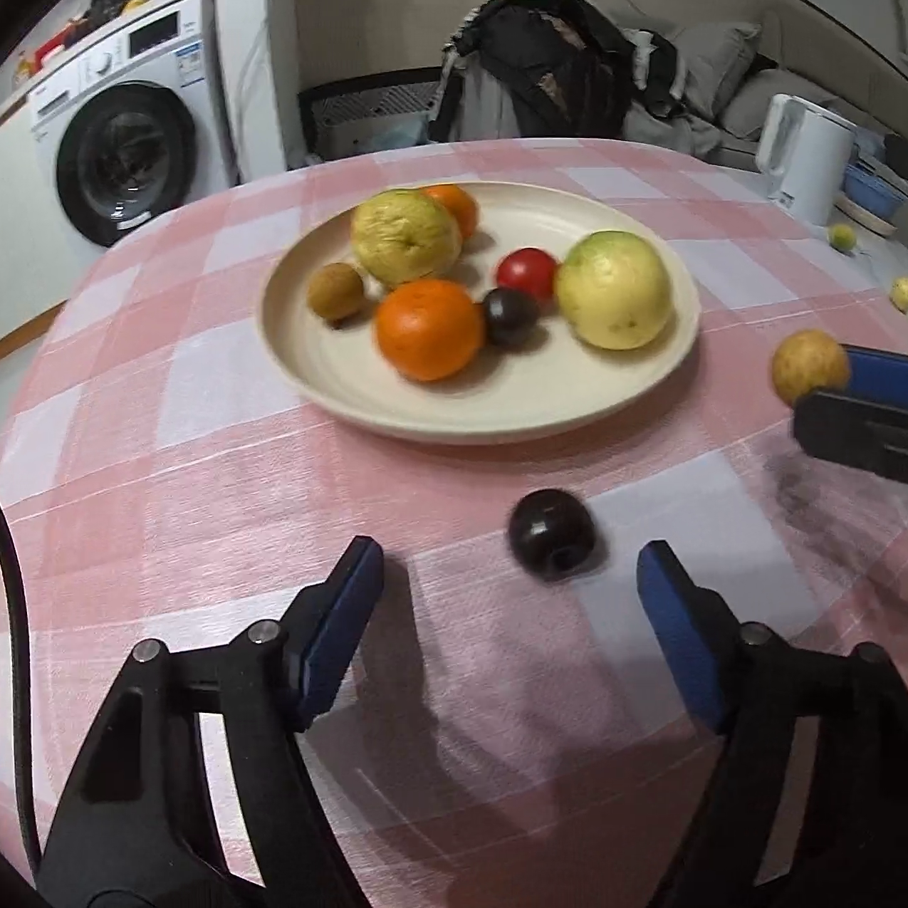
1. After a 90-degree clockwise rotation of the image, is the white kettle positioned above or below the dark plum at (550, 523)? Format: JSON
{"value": "below"}
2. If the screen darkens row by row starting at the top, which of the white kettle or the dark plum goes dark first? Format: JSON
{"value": "the white kettle"}
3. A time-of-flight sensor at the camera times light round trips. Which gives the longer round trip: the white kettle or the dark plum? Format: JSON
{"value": "the white kettle"}
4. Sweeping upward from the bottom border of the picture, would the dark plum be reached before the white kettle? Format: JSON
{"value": "yes"}
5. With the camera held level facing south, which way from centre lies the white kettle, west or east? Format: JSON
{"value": "west"}
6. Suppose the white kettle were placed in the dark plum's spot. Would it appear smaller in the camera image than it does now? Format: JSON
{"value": "no"}
